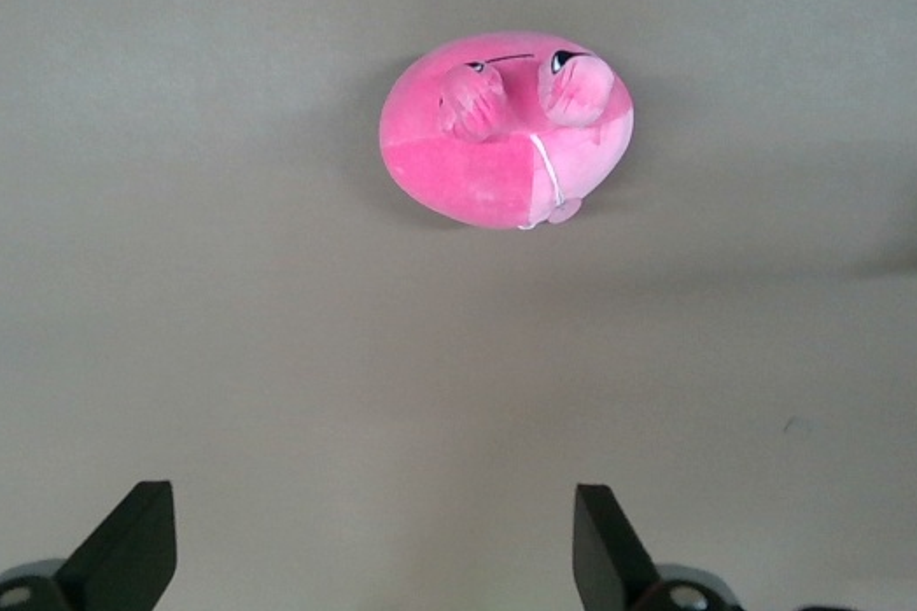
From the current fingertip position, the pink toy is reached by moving 6.6 centimeters right, 13.0 centimeters up and 28.9 centimeters forward.
